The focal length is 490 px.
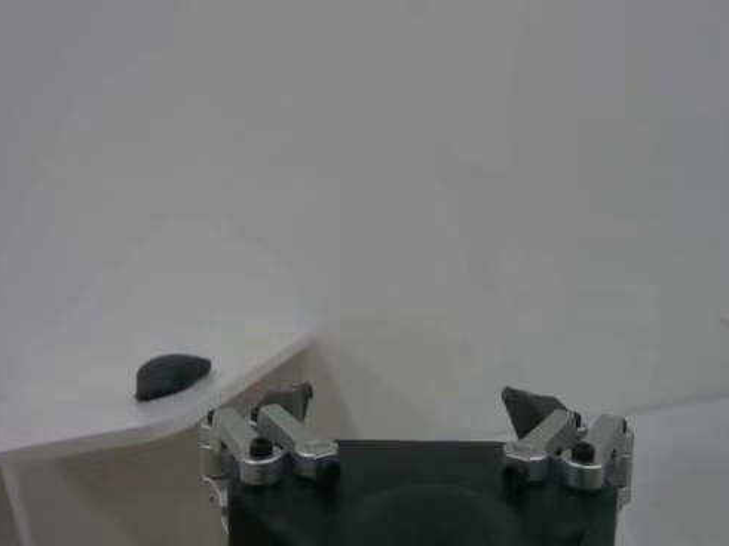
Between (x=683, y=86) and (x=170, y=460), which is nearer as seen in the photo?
(x=683, y=86)

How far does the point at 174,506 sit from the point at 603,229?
33.15 inches

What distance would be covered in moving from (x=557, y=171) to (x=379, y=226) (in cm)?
25.5

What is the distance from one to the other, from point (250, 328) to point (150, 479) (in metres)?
0.354

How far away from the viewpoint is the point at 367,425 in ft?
2.495

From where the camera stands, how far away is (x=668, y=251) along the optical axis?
2.040 ft

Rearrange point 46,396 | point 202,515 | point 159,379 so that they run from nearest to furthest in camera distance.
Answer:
point 159,379 < point 46,396 < point 202,515

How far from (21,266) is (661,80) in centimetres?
101.5

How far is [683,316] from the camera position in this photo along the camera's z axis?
0.627 metres

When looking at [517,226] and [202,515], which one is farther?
[202,515]

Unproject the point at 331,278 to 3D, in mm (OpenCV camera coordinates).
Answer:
(-48, 8, 734)

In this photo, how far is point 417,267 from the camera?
702 millimetres

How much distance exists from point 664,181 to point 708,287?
0.151 meters

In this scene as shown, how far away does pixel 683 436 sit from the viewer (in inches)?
21.87

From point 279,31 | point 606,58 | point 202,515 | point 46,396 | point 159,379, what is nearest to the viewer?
point 159,379

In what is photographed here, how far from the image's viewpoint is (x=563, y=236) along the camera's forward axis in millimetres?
649

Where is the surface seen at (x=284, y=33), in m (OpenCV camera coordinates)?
(-0.112, -0.336, 0.690)

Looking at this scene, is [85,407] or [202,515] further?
[202,515]

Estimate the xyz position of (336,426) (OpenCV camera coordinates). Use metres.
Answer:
(-0.044, 0.243, 0.775)

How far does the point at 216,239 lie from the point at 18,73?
0.408 meters

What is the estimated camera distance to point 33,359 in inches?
34.52

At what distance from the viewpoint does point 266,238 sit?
74.8cm

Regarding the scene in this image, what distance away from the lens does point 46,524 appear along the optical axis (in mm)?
941
